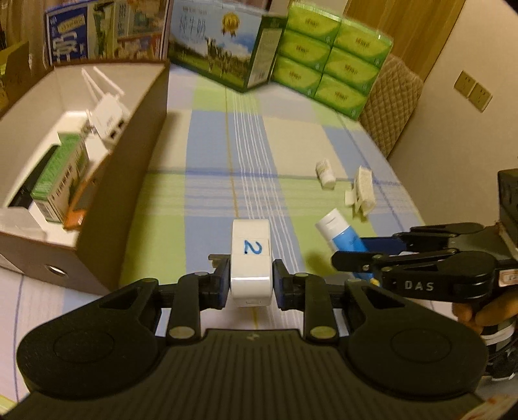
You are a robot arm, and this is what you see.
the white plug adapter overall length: 0.053 m
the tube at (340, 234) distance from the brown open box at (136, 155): 0.245 m
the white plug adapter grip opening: 0.023 m
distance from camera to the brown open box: 0.263 m
